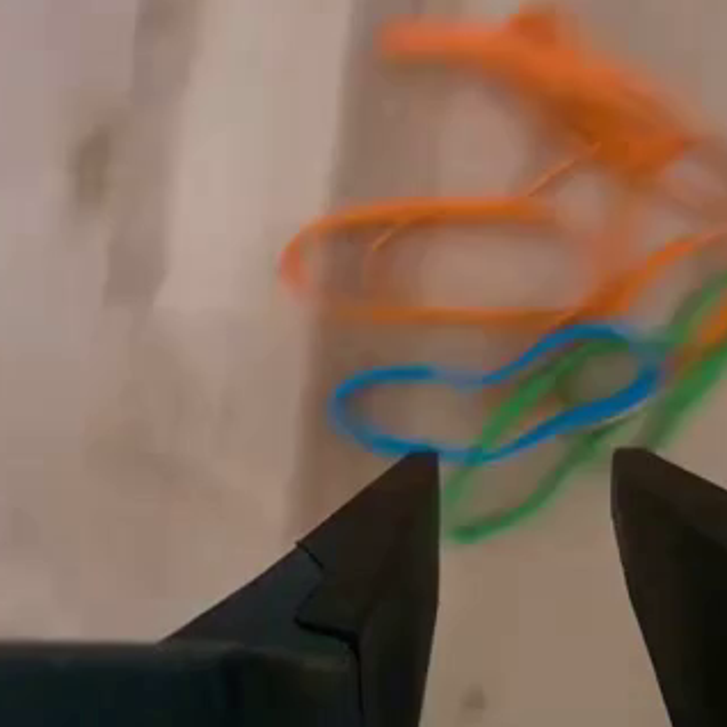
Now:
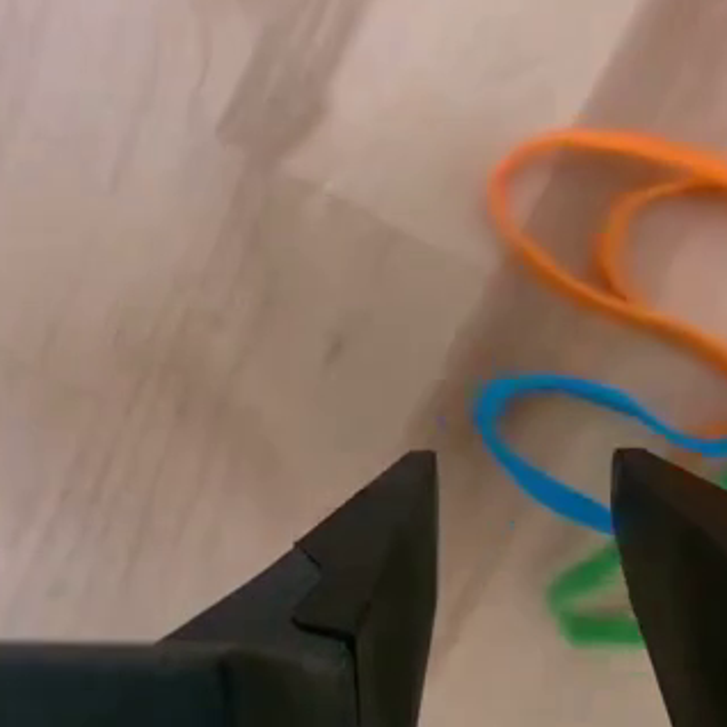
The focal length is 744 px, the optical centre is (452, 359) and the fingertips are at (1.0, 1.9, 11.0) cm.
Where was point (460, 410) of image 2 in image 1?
[322, 416]
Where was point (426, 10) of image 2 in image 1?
[207, 179]
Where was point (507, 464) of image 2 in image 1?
[364, 439]
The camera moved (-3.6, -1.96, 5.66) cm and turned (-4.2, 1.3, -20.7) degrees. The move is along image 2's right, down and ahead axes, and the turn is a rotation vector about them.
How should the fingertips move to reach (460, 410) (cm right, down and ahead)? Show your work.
Same point in image 1: (322, 416)
Lens distortion: small
With the camera's turn undone = (322, 416) rotated by (4.2, -1.3, 20.7) degrees = (303, 310)
Shift in x = 303 − 460 = -157 px
Pixels from centre = 303 − 452 = -149 px
Depth = (focal length × move right − pixels from centre × move ahead) / shift = (744 × (-3.6) − (-149) × 5.66) / (-157) = (-2678.4 − (-843.34)) / (-157) = -1835.06 / (-157) = 11.7 cm
Right of the camera = (x − centre x) × depth / focal length = (460 − 452) × 11.7 / 744 = 0.1 cm
Down from the camera = (y − centre y) × depth / focal length = (410 − 359) × 11.7 / 744 = 0.8 cm
From the fingertips = (right, down, depth) − fingertips = (0.1, 0.8, 11.7) − (1.0, 1.9, 11.0) = (-0.9, -1.1, 0.7) cm
Would the fingertips close on that exact spot? maybe
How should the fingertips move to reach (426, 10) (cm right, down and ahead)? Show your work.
Same point in image 1: (207, 179)
Lens distortion: small
With the camera's turn undone = (207, 179) rotated by (4.2, -1.3, 20.7) degrees = (274, 39)
Shift in x = 274 − 426 = -152 px
Pixels from centre = 274 − 452 = -178 px
Depth = (focal length × move right − pixels from centre × move ahead) / shift = (744 × (-3.6) − (-178) × 5.66) / (-152) = (-2678.4 − (-1007.48)) / (-152) = -1670.92 / (-152) = 11.0 cm
Right of the camera = (x − centre x) × depth / focal length = (426 − 452) × 11.0 / 744 = -0.4 cm
Down from the camera = (y − centre y) × depth / focal length = (10 − 359) × 11.0 / 744 = -5.2 cm
From the fingertips = (right, down, depth) − fingertips = (-0.4, -5.2, 11.0) − (1.0, 1.9, 11.0) = (-1.4, -7.1, 0.0) cm
Would the fingertips close on that exact spot? no
